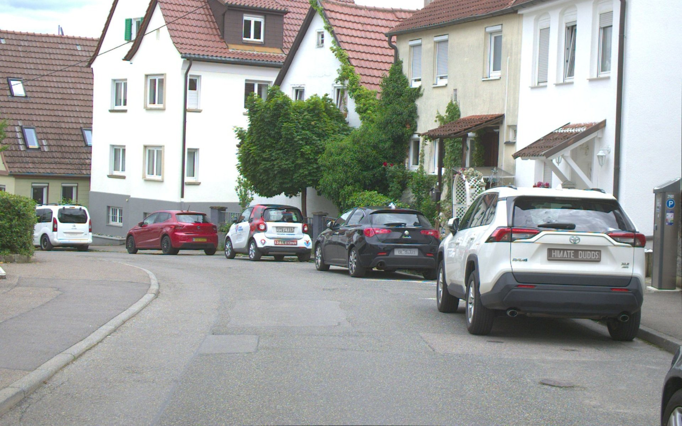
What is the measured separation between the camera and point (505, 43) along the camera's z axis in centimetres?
3053

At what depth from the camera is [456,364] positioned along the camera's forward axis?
35.6 feet

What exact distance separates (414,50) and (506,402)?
27.1 meters

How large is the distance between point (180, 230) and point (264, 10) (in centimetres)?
1451

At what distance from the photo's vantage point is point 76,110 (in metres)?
59.5

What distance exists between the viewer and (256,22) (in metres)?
49.7

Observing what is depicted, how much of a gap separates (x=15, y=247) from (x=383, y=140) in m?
14.5

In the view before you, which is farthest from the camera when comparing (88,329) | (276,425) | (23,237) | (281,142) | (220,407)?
(281,142)

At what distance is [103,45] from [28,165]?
31.5ft

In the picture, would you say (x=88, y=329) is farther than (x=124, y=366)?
Yes

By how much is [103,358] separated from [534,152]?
15.9m

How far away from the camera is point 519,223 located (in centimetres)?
1290

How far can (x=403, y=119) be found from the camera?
34851 mm

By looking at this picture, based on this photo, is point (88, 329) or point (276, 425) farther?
point (88, 329)

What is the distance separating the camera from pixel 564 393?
9829 millimetres

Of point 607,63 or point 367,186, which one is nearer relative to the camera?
point 607,63

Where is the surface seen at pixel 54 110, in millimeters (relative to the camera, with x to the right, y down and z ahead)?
(-13725, -4727, 58737)

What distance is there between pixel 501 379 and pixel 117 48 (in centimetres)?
4569

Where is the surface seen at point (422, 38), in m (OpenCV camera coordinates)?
(2.40, -4.85, 34.88)

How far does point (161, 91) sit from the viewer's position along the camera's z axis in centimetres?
4918

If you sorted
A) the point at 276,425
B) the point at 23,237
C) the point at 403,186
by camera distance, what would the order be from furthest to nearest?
the point at 403,186, the point at 23,237, the point at 276,425

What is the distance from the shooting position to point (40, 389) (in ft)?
29.2

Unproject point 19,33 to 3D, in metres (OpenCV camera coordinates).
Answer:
(-15.78, -8.57, 60.06)
